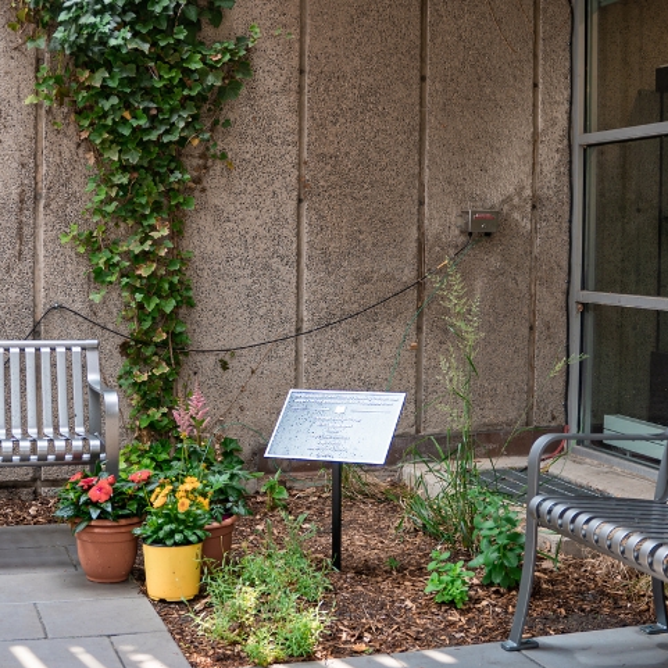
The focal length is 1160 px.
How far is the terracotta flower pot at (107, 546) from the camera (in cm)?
491.4
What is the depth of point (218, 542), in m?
4.867
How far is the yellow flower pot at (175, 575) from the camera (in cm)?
466.4
